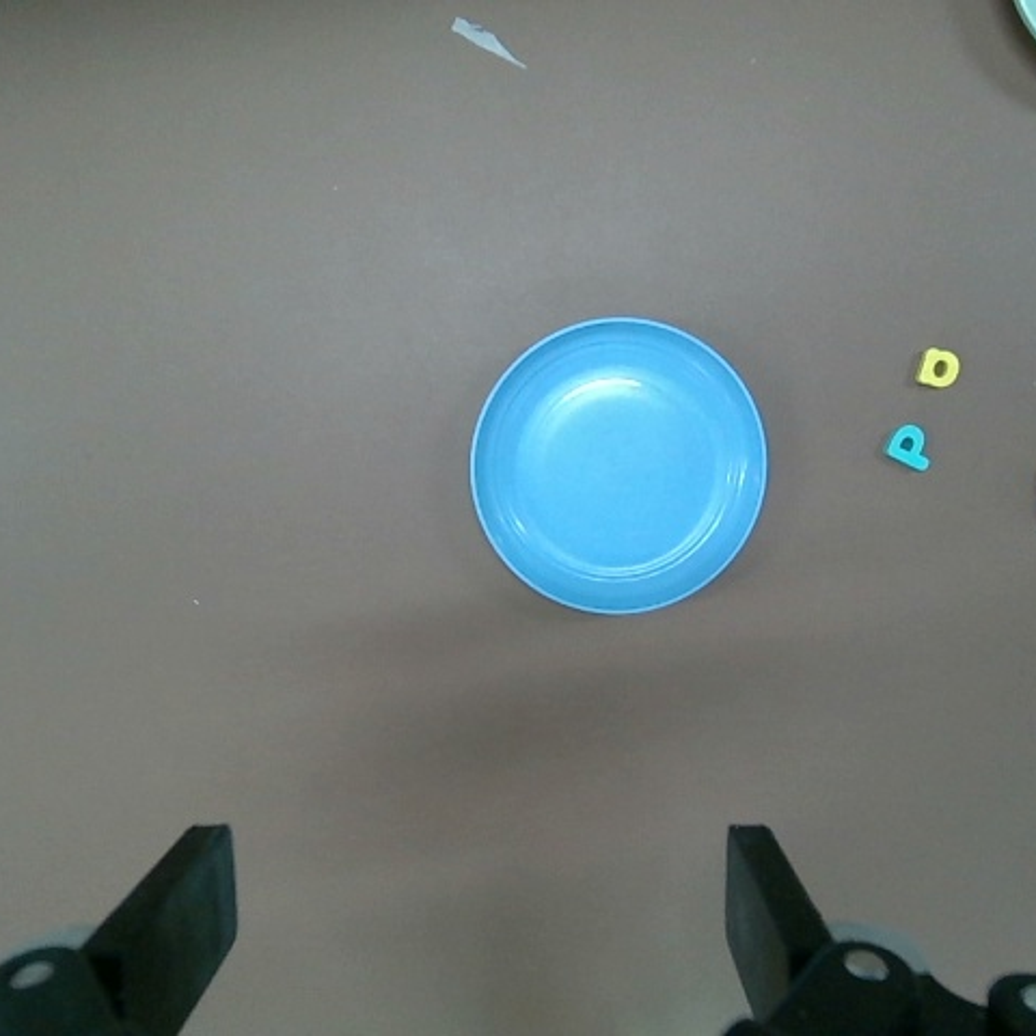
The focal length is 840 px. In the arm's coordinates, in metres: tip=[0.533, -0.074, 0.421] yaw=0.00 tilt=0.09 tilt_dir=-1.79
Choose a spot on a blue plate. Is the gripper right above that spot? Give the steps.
Blue plate: pixel (618, 447)
Going straight down, the gripper lands at: (532, 511)
Offset right in the picture: about 0.059 m
Offset up in the picture: about 0.043 m
Picture right, in the arm's axes = (cos(yaw), sin(yaw)) = (cos(0.00), sin(0.00)) = (1.000, 0.000)
Picture up, in the arm's axes = (-sin(yaw), cos(yaw)) = (0.000, 1.000)
Move = offset right * picture right + offset up * picture up = 0.059 * (1.000, 0.000) + 0.043 * (0.000, 1.000) = (0.059, 0.043) m
Goal = tip + move = (0.533, -0.074) + (0.059, 0.043) = (0.592, -0.031) m
Length of the move = sqrt(0.059^2 + 0.043^2) = 0.073 m
Lined up (within 0.02 m)? 0.073 >= 0.02, so no
